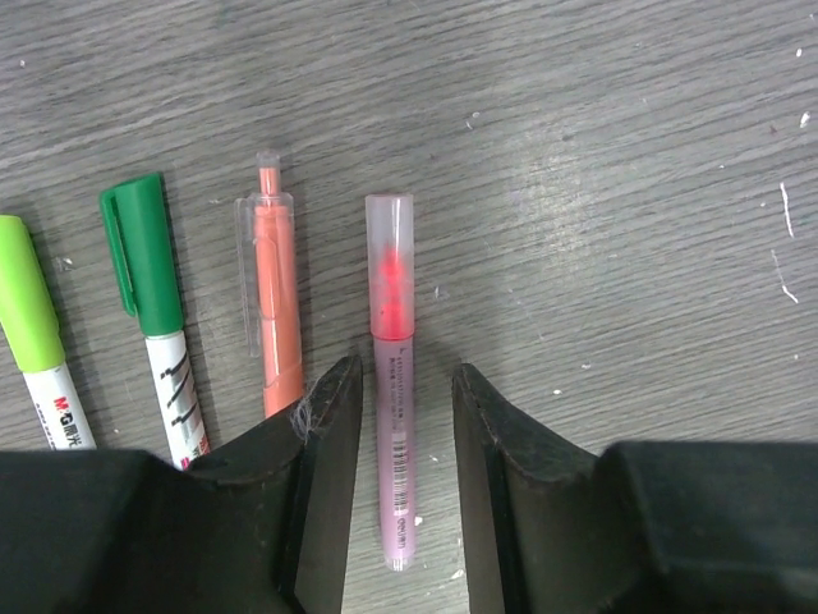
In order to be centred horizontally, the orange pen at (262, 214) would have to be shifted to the right.
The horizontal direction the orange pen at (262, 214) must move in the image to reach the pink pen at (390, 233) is right.
